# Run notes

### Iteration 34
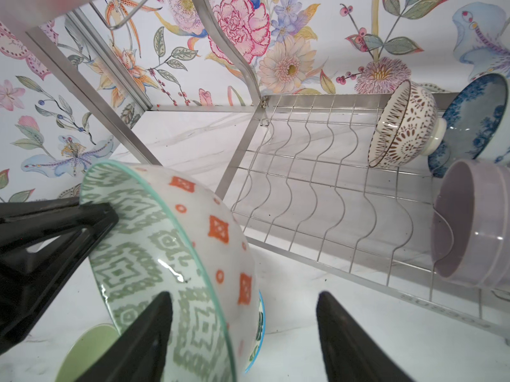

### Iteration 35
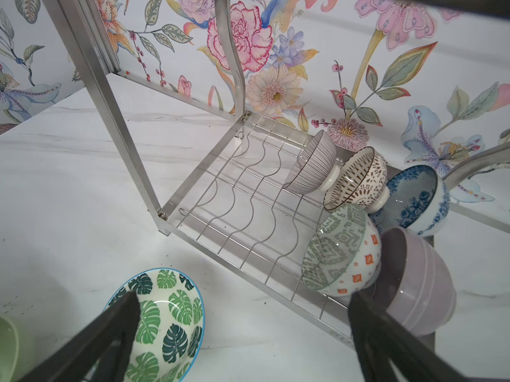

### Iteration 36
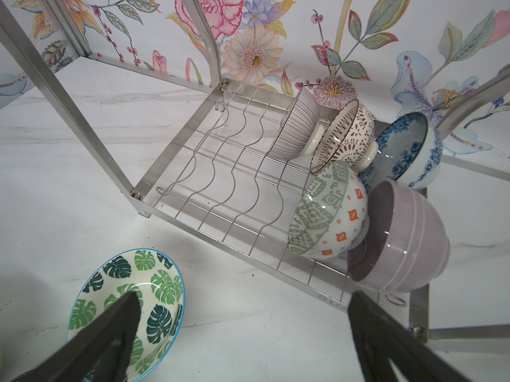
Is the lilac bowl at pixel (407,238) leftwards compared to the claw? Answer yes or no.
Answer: No.
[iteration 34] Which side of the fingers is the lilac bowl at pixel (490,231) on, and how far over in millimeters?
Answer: 193 millimetres to the right.
